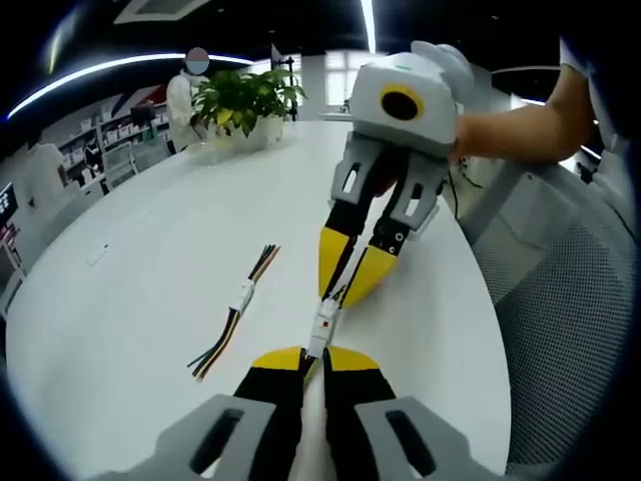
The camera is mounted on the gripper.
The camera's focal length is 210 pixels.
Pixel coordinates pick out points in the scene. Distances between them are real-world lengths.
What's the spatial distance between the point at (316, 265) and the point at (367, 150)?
0.12 m
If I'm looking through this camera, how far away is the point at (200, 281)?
0.20 m
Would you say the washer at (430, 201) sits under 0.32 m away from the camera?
Washer not visible
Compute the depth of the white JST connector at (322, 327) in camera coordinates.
0.13 m
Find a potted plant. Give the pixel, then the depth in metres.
(239, 101), 0.50 m
